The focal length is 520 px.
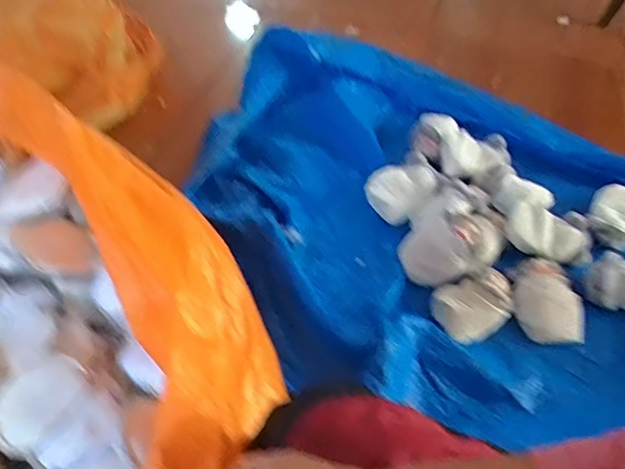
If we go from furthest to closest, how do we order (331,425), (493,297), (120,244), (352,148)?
(352,148)
(493,297)
(120,244)
(331,425)

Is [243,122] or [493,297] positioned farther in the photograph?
[243,122]

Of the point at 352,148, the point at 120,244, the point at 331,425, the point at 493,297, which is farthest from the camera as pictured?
the point at 352,148

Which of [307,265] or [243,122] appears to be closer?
[307,265]

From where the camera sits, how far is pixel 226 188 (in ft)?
3.996

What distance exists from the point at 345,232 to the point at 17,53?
40.72 inches

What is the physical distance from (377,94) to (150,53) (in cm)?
64.1

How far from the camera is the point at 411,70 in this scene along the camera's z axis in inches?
56.12

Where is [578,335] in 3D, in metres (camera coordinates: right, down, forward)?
(0.520, 0.198, 1.014)

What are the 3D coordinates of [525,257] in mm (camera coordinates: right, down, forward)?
(452, 50, 1102)

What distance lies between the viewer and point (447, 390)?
0.963 metres

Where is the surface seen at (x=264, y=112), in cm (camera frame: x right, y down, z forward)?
(-12.6, -32.4, 137.3)

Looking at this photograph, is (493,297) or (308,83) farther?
(308,83)

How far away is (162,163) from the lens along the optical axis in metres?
1.385

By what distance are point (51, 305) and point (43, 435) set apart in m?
0.214

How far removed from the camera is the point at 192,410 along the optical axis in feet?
2.162

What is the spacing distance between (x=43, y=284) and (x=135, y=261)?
237mm

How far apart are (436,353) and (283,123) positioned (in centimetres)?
71.1

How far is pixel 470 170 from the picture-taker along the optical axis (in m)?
1.276

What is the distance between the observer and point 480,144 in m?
1.273

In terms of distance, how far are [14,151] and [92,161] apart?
0.915ft

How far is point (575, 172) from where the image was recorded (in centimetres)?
128.0

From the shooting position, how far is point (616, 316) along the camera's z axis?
1031mm
